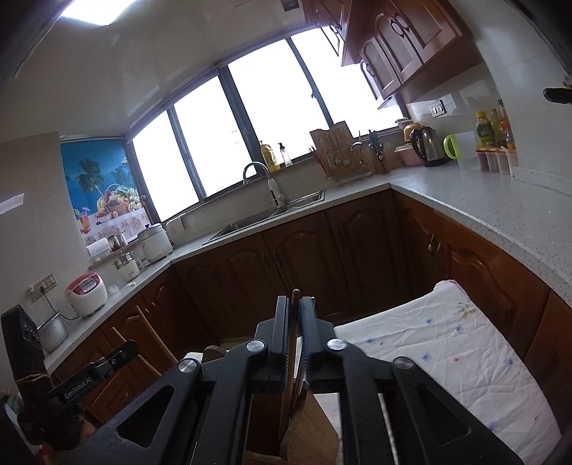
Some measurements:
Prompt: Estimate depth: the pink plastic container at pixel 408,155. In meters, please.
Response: 1.174m

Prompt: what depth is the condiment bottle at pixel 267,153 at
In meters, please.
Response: 1.552m

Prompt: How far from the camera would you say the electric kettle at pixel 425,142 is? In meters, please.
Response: 0.954m

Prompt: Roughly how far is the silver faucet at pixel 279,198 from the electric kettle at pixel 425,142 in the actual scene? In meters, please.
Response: 1.024m

